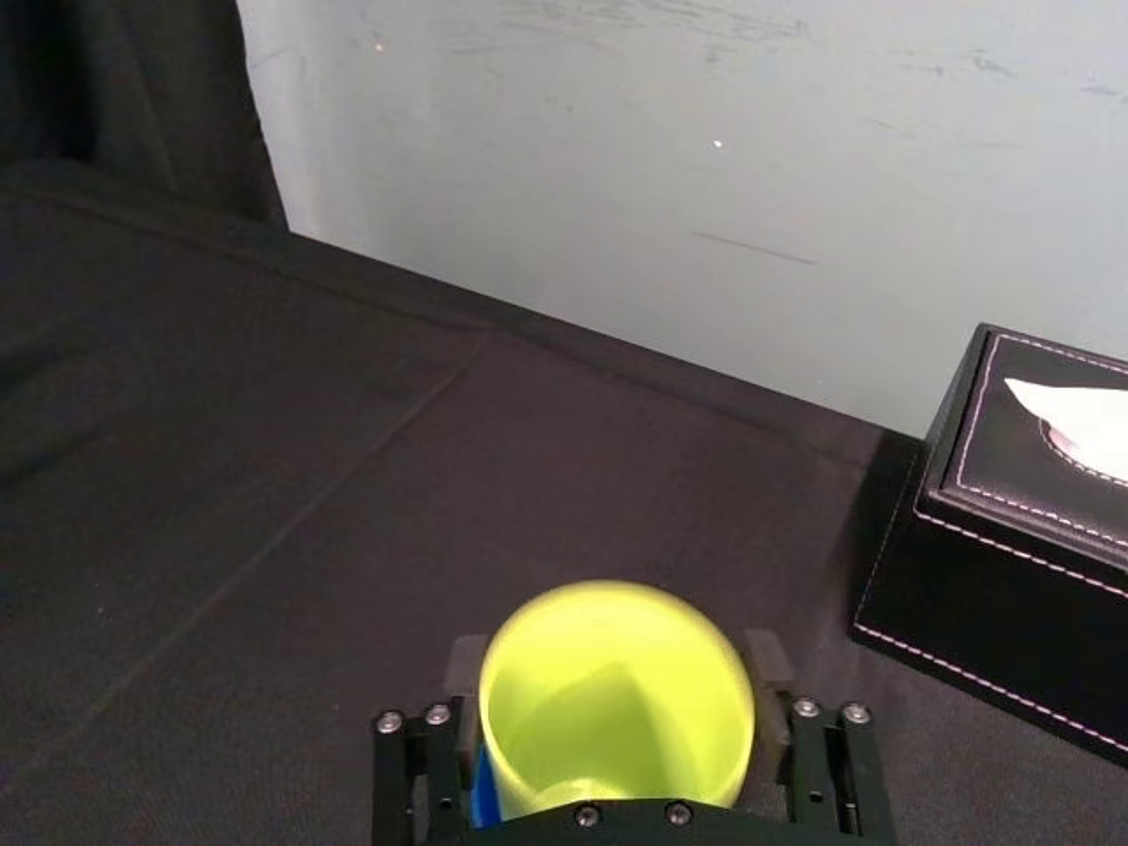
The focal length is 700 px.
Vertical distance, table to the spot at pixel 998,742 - 0 centimeters
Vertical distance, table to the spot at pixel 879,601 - 3 centimeters
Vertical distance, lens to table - 27 centimeters
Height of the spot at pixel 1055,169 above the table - 7 centimeters
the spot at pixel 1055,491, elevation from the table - 10 centimeters
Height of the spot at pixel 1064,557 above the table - 9 centimeters
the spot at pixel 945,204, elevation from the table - 3 centimeters
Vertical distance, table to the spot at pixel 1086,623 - 7 centimeters
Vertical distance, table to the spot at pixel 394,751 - 14 centimeters
